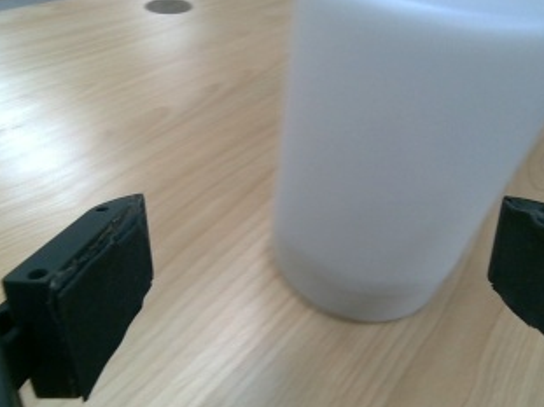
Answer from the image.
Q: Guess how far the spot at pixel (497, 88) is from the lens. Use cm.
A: About 9.2 centimetres
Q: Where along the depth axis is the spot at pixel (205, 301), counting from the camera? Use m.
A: About 0.161 metres
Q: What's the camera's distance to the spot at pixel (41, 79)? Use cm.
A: About 28.3 centimetres
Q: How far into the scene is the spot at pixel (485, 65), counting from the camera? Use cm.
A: About 8.9 centimetres
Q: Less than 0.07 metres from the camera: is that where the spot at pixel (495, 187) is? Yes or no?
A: No
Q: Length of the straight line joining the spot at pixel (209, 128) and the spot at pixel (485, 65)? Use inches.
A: About 7.4 inches
